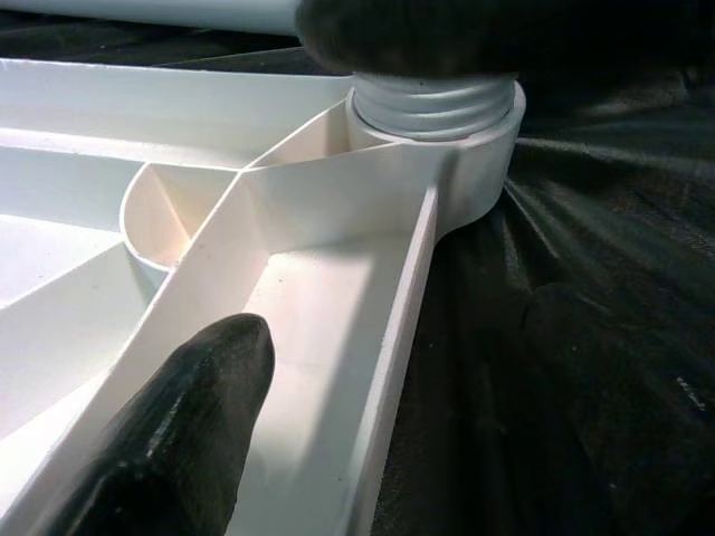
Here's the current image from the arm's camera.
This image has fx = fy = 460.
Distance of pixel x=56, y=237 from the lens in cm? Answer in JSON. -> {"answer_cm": 18.7}
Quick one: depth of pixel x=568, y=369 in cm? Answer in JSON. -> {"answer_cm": 8.5}
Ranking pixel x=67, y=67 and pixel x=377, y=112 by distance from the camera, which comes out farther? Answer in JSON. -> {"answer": "pixel x=67, y=67"}
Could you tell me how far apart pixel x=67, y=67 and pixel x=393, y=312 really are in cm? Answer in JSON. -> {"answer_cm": 20.2}
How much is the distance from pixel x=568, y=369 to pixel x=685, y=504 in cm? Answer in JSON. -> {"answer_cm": 2.8}
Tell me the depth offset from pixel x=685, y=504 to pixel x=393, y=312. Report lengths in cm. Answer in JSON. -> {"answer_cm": 3.8}
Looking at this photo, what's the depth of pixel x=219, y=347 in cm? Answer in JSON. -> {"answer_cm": 7.9}
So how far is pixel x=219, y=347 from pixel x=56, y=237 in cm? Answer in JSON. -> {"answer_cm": 15.0}
